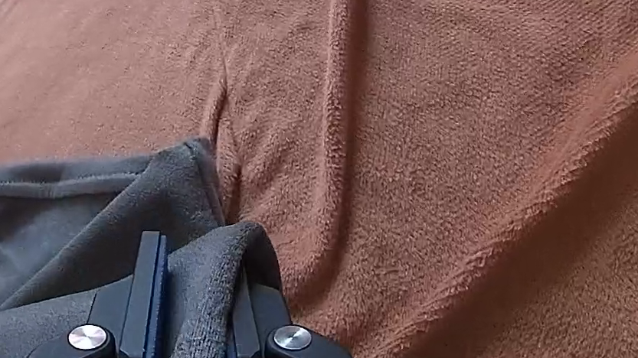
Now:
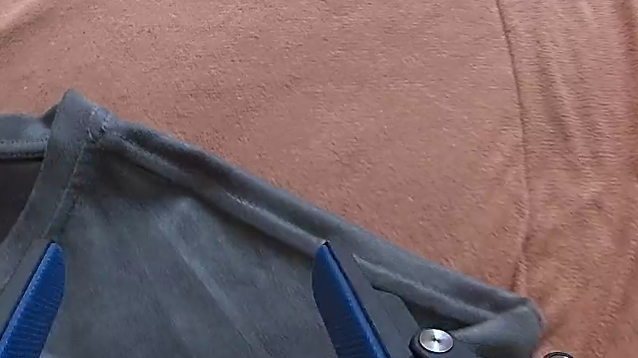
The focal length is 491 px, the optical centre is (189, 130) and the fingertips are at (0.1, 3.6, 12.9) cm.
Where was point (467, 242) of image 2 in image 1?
[169, 126]
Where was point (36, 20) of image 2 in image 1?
out of view
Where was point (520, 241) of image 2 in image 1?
[215, 100]
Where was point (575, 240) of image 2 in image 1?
[283, 70]
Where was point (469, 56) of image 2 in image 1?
out of view
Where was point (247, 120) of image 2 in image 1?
[21, 130]
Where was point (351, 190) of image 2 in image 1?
[81, 137]
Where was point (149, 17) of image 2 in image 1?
out of view
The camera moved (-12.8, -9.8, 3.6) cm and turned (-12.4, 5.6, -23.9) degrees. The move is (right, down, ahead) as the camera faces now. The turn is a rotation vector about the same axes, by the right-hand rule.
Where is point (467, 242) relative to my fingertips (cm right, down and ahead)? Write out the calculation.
Match in image 1: (169, 126)
Lens distortion: too large to triangulate
Depth ≈ 17.3 cm
Right of the camera ≈ 11.3 cm
Down from the camera ≈ 4.6 cm
Offset = (right, down, depth) − fingertips = (11.3, 4.6, 17.3) − (0.1, 3.6, 12.9) = (11.2, 1.0, 4.4) cm
Would closing now pinch that exact spot? no
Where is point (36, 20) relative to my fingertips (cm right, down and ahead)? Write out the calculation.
Match in image 1: out of view, so can't triangulate
Depth ≈ 28.7 cm
Right of the camera ≈ -9.4 cm
Down from the camera ≈ -6.8 cm
Offset = (right, down, depth) − fingertips = (-9.4, -6.8, 28.7) − (0.1, 3.6, 12.9) = (-9.5, -10.4, 15.8) cm
Would closing now pinch that exact spot? no
